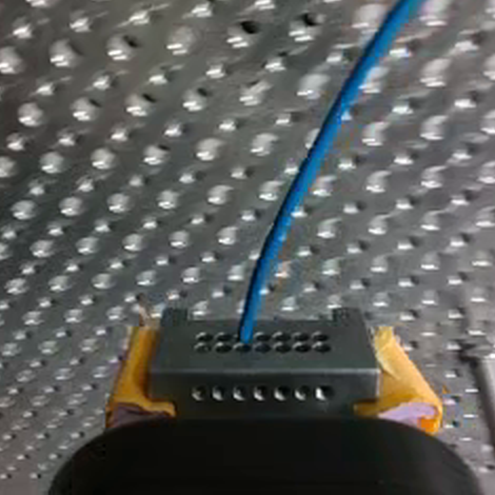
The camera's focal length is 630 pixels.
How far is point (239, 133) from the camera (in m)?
0.226
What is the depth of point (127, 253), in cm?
26.6
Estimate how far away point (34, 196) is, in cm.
25.0
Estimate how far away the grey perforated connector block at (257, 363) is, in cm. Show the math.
Real size ≈ 4.0 cm
Edges: (150, 363), (375, 363)
Size in pixels = 375 - 150 = 225 px
Distance = focal length · real size / size in pixels = 630 · 4.0 / 225 = 11.2 cm
